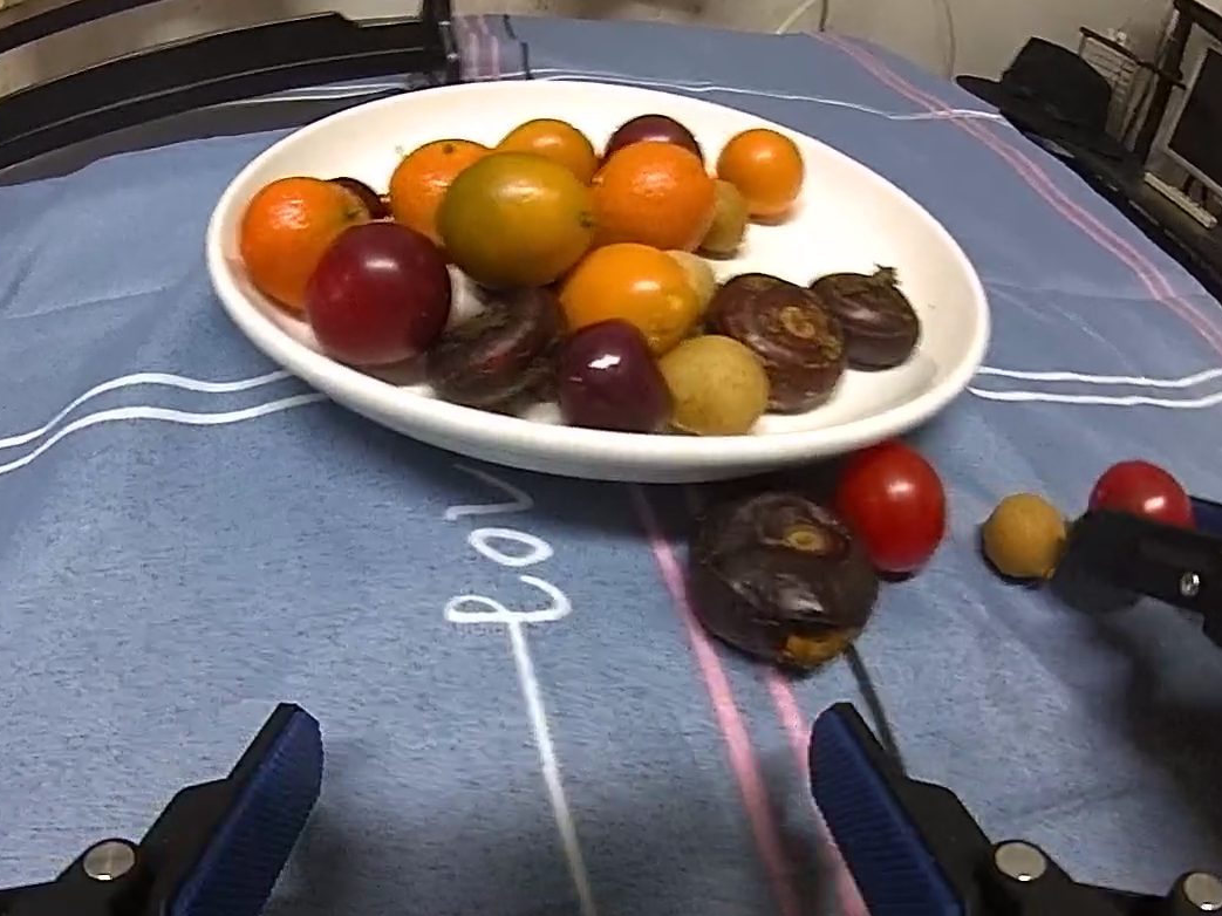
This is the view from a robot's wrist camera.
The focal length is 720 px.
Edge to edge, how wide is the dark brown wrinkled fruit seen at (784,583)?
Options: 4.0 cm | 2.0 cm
4.0 cm
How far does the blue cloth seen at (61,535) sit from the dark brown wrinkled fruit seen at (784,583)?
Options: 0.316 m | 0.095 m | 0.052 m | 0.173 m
0.173 m
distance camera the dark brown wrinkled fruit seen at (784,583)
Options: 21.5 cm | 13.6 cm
13.6 cm
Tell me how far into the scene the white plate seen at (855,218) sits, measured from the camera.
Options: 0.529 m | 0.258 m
0.258 m
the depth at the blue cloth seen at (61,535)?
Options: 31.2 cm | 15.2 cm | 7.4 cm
15.2 cm
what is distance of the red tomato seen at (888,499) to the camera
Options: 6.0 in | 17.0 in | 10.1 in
6.0 in
